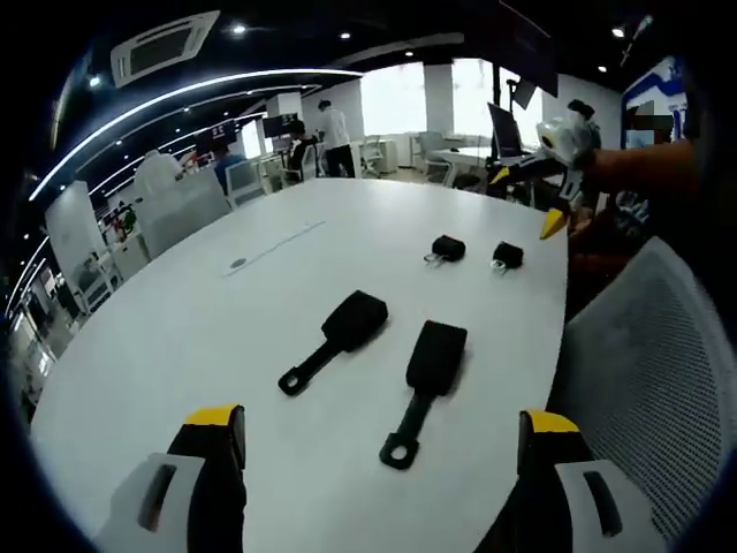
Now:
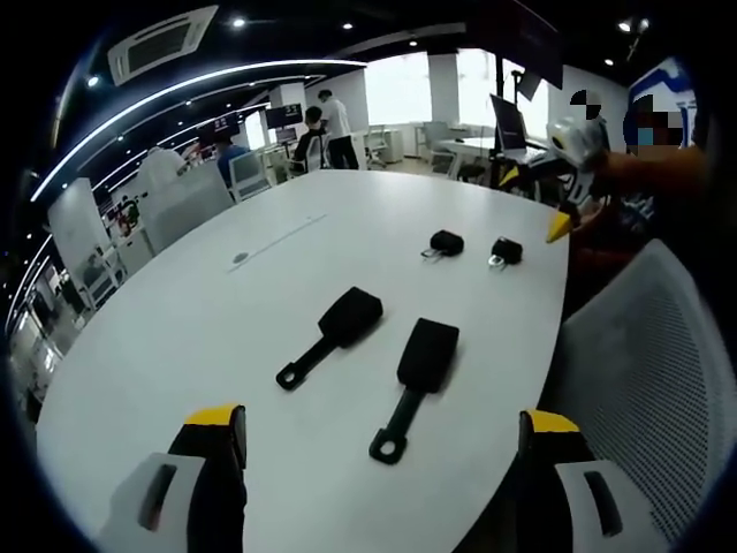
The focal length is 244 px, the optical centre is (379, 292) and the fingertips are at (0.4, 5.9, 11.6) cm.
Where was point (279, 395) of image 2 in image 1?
[281, 400]
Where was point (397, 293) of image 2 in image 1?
[401, 297]
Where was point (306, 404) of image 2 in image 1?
[310, 410]
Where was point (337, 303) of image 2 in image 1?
[341, 307]
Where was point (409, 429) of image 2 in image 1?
[419, 432]
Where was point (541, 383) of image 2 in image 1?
[549, 383]
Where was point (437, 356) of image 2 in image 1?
[446, 358]
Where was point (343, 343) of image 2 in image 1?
[348, 348]
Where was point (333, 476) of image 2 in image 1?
[339, 482]
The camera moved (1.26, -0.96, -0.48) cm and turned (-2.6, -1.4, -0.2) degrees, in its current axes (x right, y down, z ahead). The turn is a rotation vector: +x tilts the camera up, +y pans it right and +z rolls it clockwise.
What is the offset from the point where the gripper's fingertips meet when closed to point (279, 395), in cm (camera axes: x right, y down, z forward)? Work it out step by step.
Match in image 1: (281, 400)
Lens distortion: too large to triangulate
Estimated depth ≈ 23.8 cm
Right of the camera ≈ -11.1 cm
Down from the camera ≈ 11.4 cm
From the fingertips = (right, down, depth) − fingertips = (-11.1, 11.4, 23.8) − (0.4, 5.9, 11.6) = (-11.5, 5.5, 12.2) cm
Would the fingertips close on that exact spot? no
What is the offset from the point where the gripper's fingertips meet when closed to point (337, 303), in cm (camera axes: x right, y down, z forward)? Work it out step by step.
Match in image 1: (341, 307)
Lens distortion: small
With the camera's turn undone = (341, 307) rotated by (2.6, 1.4, 0.2) degrees = (347, 296)
Shift in x = 347 − 337 = 10 px
Pixels from centre = 347 − 379 = -32 px
Depth = (focal length × move right − pixels from centre × move ahead) / shift = (244 × 1.26 − (-32) × (-0.48)) / 10 = (307.44 − 15.36) / 10 = 292.08 / 10 = 29.2 cm
Right of the camera = (x − centre x) × depth / focal length = (337 − 379) × 29.2 / 244 = -5.0 cm
Down from the camera = (y − centre y) × depth / focal length = (303 − 292) × 29.2 / 244 = 1.3 cm
From the fingertips = (right, down, depth) − fingertips = (-5.0, 1.3, 29.2) − (0.4, 5.9, 11.6) = (-5.4, -4.6, 17.6) cm
Would the fingertips close on that exact spot? no
